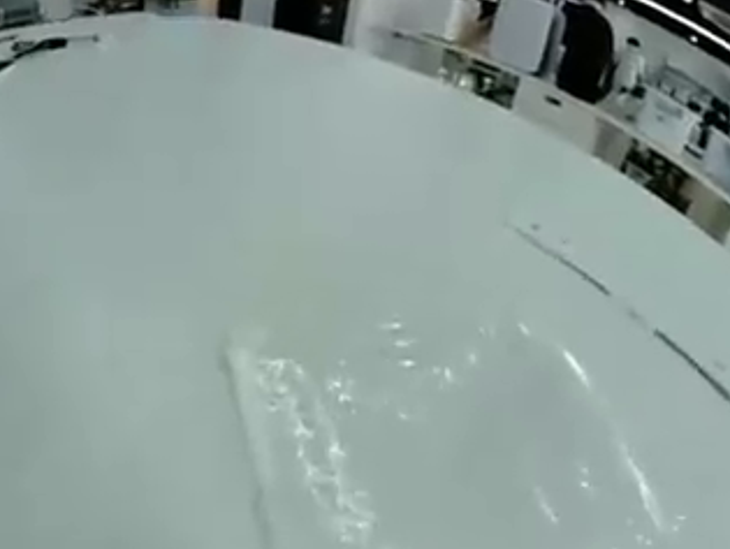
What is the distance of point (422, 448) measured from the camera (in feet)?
0.72

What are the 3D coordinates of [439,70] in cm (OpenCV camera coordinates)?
(50.7, -126.6, 284.2)

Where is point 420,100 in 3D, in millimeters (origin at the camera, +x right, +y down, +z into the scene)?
(111, -316, 851)

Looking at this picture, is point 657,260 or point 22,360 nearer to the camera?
point 22,360

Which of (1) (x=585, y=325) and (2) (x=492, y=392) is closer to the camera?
(2) (x=492, y=392)

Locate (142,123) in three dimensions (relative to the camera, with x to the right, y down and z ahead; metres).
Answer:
(-0.231, -0.173, 0.476)

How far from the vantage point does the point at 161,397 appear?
0.658 ft

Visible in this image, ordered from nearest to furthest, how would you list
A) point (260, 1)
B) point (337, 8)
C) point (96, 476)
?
point (96, 476) < point (337, 8) < point (260, 1)

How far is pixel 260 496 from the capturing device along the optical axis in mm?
176

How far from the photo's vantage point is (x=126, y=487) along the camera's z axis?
6.30 inches

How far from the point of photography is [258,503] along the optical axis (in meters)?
0.17

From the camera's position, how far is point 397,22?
2.64 metres

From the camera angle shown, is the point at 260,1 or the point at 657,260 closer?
the point at 657,260

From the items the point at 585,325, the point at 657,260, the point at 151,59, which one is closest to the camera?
the point at 585,325

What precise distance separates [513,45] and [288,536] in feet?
8.11

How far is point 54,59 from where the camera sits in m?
0.73

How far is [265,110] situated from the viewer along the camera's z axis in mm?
586

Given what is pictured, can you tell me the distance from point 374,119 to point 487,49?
1.96m

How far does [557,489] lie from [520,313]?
144 mm

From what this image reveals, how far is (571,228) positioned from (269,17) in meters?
2.85

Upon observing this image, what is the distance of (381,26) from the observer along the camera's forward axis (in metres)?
2.57

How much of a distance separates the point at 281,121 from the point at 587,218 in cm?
38.9

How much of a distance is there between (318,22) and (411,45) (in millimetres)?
596
